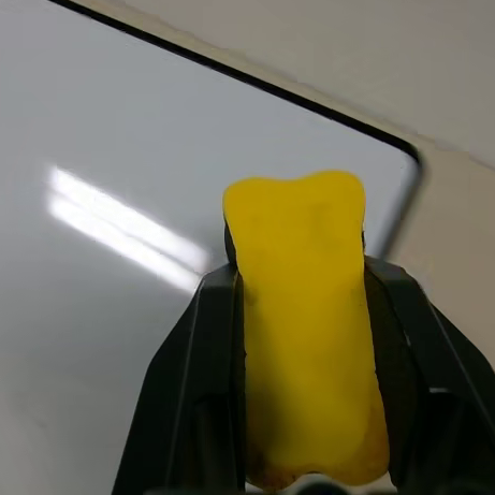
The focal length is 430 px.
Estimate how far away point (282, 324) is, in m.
0.09
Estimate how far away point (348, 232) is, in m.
0.10
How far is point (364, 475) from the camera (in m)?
0.08
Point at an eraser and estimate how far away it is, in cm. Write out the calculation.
Pixel: (301, 323)
Edge pixels: (292, 179), (319, 471)
Apparent size = √((319 - 292)² + (471 - 179)²) = 293 px
Actual size ≈ 6.3 cm
Depth = focal length × actual size / apparent size = 430 × 6.3 / 293 = 9.2 cm
